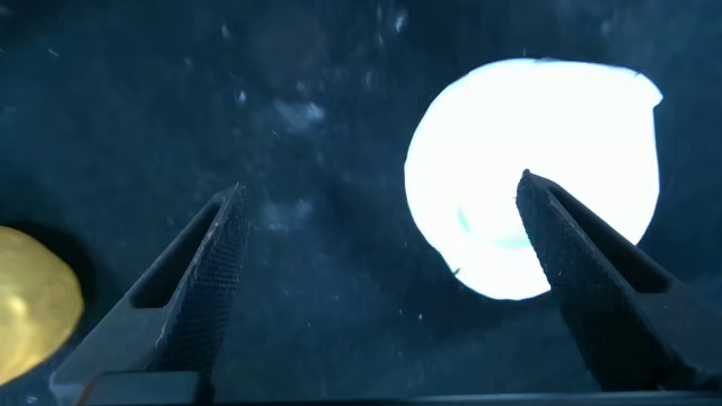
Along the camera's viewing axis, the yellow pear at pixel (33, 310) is 157 mm out.
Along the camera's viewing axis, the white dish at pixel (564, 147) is 151 mm out.
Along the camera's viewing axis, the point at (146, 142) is 172 mm out.
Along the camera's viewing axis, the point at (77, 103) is 166 mm out.
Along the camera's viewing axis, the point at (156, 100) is 167 mm out.
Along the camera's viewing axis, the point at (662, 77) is 172 mm out.
